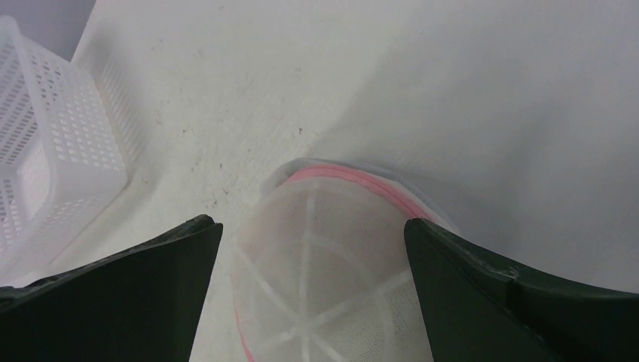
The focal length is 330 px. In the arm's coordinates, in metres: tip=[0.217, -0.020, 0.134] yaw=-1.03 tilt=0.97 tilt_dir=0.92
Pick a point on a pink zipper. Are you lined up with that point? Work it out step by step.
Pink zipper: pixel (339, 176)
Going straight down, the gripper lands at: (323, 217)
Gap right in the image ~ 0.004 m
Gap up in the image ~ 0.021 m
Image right, in the arm's axes = (cos(yaw), sin(yaw)) = (cos(-1.03), sin(-1.03)) = (0.515, -0.857)
Image up, in the arm's axes = (-sin(yaw), cos(yaw)) = (0.857, 0.515)
Move = gap right * image right + gap up * image up = 0.004 * (0.515, -0.857) + 0.021 * (0.857, 0.515) = (0.020, 0.007) m
Target = tip + move = (0.217, -0.020) + (0.020, 0.007) = (0.237, -0.013) m
Length of the move = sqrt(0.020**2 + 0.007**2) = 0.021 m
Lined up (within 0.02 m)? 0.021 >= 0.02, so no
